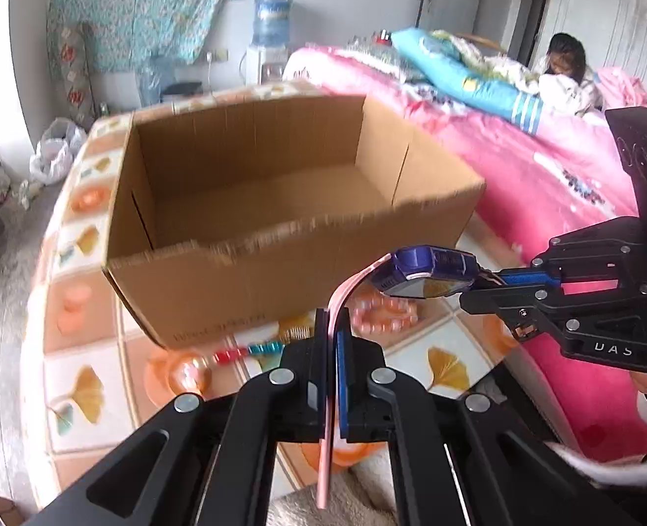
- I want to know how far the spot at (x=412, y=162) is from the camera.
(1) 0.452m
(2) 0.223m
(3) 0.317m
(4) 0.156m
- (3)
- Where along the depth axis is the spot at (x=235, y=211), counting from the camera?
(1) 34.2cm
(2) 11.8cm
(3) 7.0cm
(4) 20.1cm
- (1)
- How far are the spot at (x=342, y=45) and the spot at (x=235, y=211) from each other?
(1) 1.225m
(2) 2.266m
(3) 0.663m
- (2)
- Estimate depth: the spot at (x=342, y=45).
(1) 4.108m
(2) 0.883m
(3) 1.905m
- (3)
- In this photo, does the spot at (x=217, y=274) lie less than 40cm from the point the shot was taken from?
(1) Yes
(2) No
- (1)
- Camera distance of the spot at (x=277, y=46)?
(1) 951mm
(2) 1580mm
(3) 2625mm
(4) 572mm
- (2)
